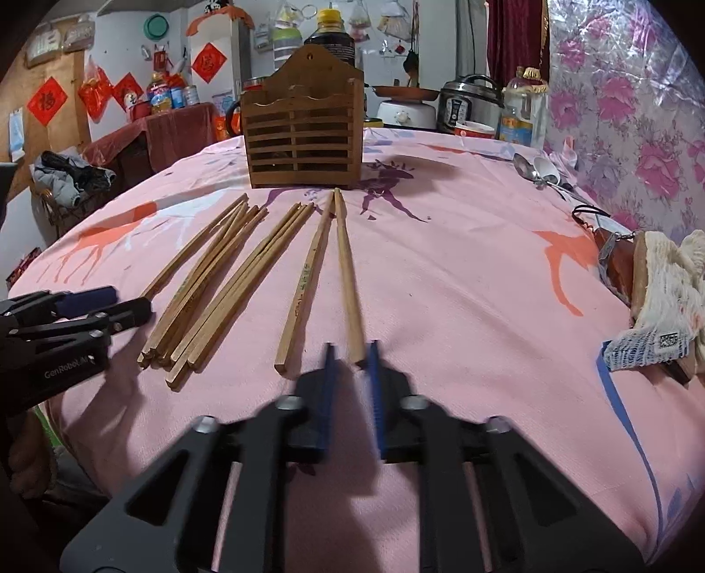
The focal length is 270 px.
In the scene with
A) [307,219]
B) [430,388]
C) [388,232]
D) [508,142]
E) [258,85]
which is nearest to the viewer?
[430,388]

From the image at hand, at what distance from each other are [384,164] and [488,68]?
3.181 feet

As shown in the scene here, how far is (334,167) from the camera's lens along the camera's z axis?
307 millimetres

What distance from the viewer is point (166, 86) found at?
118.4 centimetres

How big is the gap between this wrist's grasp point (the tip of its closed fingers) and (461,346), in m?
0.06

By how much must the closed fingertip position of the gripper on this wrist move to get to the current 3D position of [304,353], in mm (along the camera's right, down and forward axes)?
(-25, -1, 2)

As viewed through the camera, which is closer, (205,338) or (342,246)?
(205,338)

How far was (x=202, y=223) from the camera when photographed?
25.8cm

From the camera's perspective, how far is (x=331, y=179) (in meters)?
0.31

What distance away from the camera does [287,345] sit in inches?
5.18

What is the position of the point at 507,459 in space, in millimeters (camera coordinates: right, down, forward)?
(35, 40, 44)

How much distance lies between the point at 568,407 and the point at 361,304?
13.1cm

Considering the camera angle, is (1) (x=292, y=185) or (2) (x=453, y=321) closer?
(2) (x=453, y=321)

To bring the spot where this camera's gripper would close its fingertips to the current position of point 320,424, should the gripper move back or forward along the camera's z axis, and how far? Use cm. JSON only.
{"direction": "back", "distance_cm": 6.3}

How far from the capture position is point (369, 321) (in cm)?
14.7

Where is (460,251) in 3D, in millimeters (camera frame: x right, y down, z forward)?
(84, -24, 200)

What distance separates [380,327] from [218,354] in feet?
0.29

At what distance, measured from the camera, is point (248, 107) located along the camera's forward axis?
269 millimetres

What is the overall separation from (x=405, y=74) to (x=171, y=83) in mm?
2382

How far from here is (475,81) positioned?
76.7 cm

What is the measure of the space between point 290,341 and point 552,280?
0.19m

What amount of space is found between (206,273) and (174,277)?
0.04 metres

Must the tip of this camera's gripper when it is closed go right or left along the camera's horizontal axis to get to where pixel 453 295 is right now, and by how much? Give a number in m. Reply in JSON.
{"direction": "right", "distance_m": 0.061}

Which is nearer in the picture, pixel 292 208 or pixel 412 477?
pixel 412 477

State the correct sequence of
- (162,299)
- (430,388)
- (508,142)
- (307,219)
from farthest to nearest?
(508,142), (307,219), (162,299), (430,388)

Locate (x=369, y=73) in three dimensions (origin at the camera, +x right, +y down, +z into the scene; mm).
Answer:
(145, -1884, 1926)

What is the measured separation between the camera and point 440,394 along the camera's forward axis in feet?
0.36
